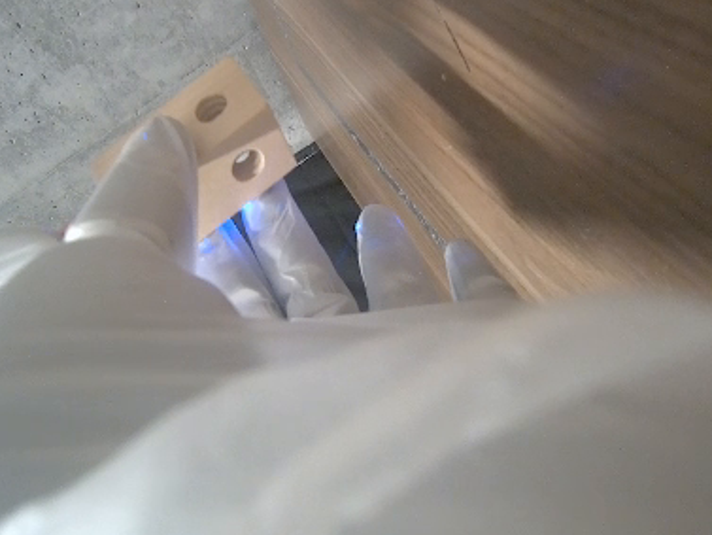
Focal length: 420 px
**Which is the closer of the two, the point at <197, 29> or the point at <701, 189>?**
the point at <701, 189>

**I need the depth offset of the point at <136, 29> relative to the point at <616, 127>, please. Round it.**
about 51 centimeters

**What's the 3D distance the point at <701, 189> to the point at <136, 29>? Round it.**
about 75 centimeters

**What's the range from the camera to the point at <433, 114>? Round it.**
about 24 centimeters

